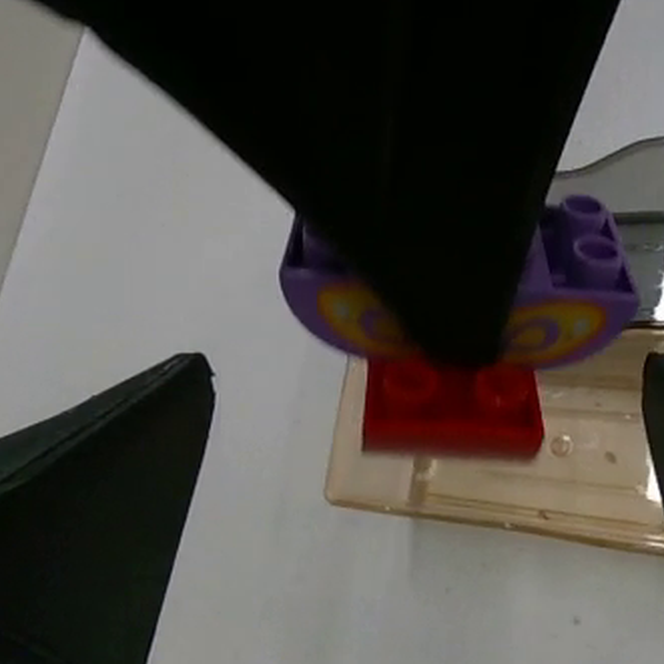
Query: A curtain drawn across the picture starting from the right side would cover which first, the red lego at [426, 410] or the purple lego at [576, 293]?
a) the red lego
b) the purple lego
Result: b
Query: If this photo were mirrored left-to-right, would the purple lego at [576, 293] appear on the right or left of the red lego at [426, 410]?
a) right
b) left
Result: b
